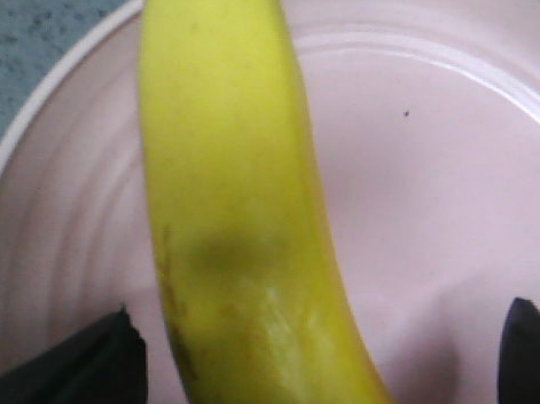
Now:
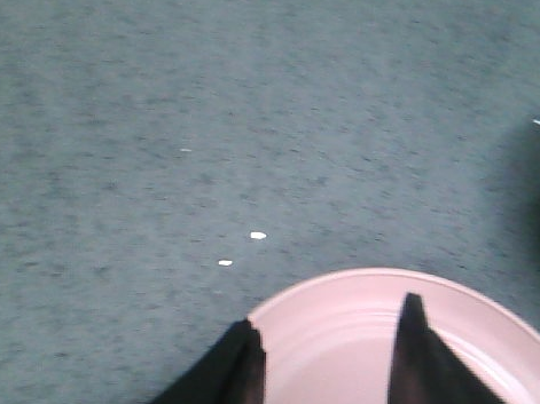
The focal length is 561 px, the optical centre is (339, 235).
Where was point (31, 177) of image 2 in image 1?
out of view
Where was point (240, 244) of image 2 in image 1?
out of view
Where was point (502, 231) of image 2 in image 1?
out of view
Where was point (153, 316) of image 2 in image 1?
[9, 51]
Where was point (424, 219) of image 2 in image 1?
out of view
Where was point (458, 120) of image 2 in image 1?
out of view
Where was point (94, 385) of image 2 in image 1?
out of view
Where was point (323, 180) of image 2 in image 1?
out of view
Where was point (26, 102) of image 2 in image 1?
out of view
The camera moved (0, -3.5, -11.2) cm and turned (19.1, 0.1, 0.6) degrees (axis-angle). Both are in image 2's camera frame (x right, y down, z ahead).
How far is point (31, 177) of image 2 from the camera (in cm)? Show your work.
Match in image 1: out of view, so can't triangulate
Depth by eye ≈ 29.9 cm
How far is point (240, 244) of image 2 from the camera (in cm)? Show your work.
Match in image 1: out of view, so can't triangulate
Depth by eye ≈ 30.1 cm
